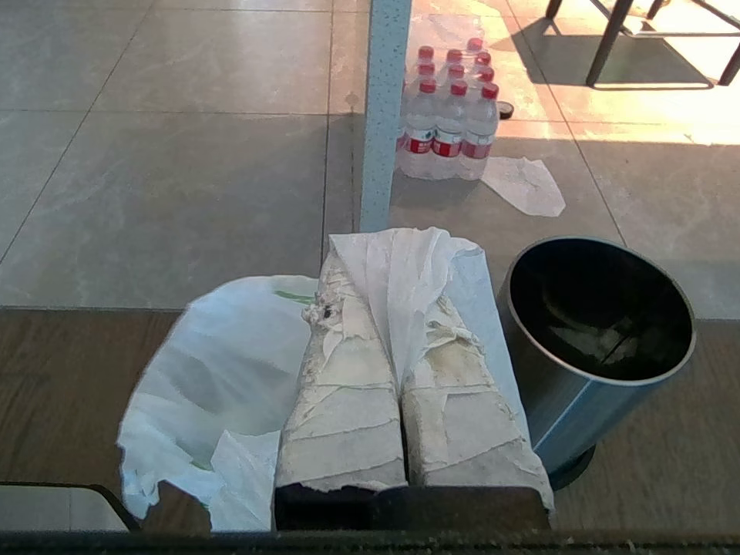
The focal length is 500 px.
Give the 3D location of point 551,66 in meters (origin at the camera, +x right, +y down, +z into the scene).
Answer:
(0.547, -0.638, 1.544)

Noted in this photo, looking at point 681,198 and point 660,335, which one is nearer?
point 660,335

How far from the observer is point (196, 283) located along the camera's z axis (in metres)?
0.922

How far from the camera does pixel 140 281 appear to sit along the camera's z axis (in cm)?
91.6

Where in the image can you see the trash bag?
(220, 385)

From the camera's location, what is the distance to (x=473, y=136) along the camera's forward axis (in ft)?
3.514

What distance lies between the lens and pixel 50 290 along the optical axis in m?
0.886

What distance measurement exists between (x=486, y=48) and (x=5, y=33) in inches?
58.34

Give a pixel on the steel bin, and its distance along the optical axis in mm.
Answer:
(594, 338), 663 mm

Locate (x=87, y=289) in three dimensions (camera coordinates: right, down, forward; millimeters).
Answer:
(-528, 22, 895)

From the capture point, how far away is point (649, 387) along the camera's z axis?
21.04 inches

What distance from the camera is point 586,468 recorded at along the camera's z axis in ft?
2.509

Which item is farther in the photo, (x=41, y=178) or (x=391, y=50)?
(x=41, y=178)

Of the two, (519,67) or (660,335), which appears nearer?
(660,335)

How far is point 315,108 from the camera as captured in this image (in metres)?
1.314

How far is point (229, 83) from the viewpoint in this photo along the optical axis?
1372mm

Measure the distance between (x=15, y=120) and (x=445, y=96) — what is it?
1.077 meters

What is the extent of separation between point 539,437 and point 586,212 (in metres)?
0.664

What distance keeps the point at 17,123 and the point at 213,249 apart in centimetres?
71.0
